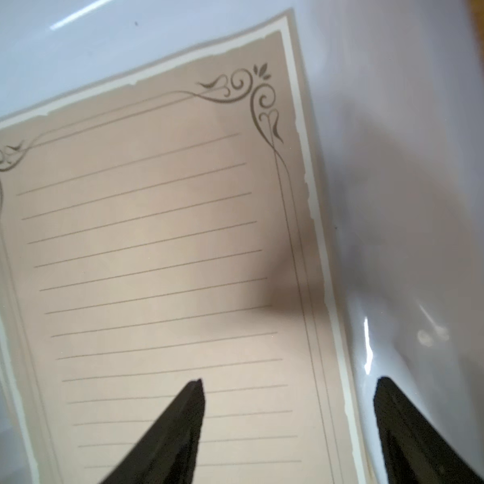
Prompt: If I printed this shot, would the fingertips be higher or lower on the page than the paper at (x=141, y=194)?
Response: lower

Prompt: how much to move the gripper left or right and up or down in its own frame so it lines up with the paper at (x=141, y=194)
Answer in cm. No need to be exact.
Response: 7 centimetres to the left; 5 centimetres up

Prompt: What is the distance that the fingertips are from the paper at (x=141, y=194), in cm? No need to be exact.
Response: approximately 10 centimetres

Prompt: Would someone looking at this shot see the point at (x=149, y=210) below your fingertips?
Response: no

